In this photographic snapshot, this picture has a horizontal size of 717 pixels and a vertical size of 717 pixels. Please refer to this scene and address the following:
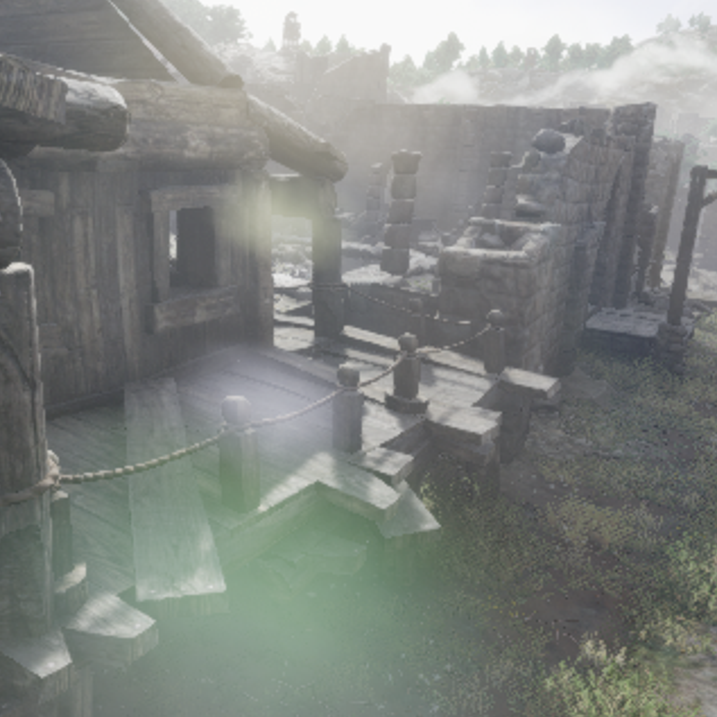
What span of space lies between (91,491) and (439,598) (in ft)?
13.7

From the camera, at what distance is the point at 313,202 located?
9.80 m

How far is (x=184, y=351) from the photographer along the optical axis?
299 inches

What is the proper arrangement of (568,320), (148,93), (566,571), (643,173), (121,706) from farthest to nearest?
(643,173) > (568,320) > (566,571) > (148,93) > (121,706)

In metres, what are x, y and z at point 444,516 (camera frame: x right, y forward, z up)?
(0.97, 8.99, -1.85)

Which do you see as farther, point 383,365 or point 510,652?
point 383,365

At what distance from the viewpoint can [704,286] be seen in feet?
189

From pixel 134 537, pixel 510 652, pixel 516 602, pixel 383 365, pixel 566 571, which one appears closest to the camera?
pixel 134 537

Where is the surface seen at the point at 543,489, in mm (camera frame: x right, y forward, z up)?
(2574, 10898, -1818)

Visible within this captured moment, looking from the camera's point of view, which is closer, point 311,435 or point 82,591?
point 82,591

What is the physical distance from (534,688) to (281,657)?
226cm

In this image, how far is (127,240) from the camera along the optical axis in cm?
660

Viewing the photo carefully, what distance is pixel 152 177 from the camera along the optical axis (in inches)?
265

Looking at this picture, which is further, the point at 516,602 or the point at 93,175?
the point at 516,602

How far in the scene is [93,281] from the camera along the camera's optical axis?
20.8 ft

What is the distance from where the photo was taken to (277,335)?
1041 centimetres

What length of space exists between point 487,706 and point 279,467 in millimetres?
2677

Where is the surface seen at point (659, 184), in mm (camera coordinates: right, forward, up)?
(13527, 34288, 8114)

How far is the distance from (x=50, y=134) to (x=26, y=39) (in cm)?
737

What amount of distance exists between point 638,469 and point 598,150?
7.63 m

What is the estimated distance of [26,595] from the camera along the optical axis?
3427 millimetres

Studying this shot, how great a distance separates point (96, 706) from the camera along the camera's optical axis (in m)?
5.85

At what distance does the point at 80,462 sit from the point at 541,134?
1135 cm
